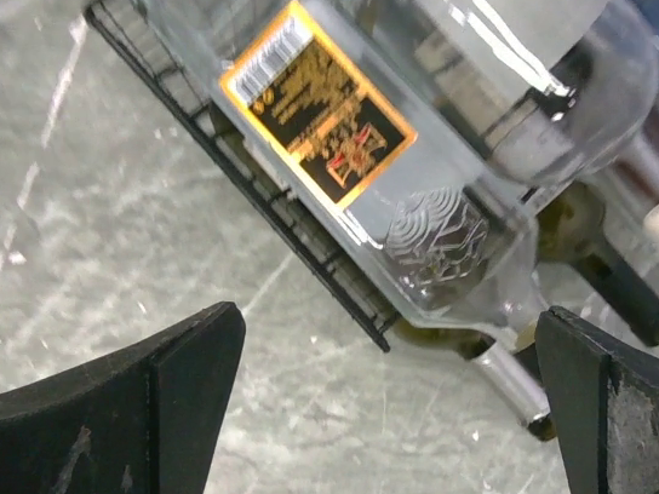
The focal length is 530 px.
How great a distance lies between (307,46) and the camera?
0.677ft

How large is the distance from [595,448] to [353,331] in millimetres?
279

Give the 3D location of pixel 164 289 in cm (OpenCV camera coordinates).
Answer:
(-11.0, 2.9, 37.5)

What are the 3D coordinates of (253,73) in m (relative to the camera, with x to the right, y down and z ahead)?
(-0.029, -0.068, 0.214)

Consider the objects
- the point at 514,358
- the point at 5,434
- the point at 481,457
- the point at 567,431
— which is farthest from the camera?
the point at 481,457

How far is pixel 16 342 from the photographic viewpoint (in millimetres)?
373

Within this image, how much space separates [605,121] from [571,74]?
0.04 metres

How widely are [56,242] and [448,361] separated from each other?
279 millimetres

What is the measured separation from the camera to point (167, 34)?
0.760 ft

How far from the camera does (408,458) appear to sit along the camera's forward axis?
36.1 centimetres

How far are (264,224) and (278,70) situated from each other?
17.9cm

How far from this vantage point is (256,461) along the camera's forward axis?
36.3 cm

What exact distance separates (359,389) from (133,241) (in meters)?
0.18

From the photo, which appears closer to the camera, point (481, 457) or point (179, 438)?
point (179, 438)

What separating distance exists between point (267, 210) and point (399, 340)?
0.421ft

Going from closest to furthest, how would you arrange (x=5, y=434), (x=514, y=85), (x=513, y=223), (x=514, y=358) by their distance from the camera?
1. (x=5, y=434)
2. (x=513, y=223)
3. (x=514, y=85)
4. (x=514, y=358)

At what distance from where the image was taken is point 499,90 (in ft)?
0.92

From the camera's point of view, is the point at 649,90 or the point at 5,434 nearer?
the point at 5,434

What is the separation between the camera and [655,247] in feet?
0.73

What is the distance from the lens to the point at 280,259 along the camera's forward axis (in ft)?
1.24

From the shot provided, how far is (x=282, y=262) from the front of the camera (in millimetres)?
377

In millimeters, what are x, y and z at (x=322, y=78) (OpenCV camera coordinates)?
(-2, -65, 206)

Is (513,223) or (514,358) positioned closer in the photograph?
(513,223)
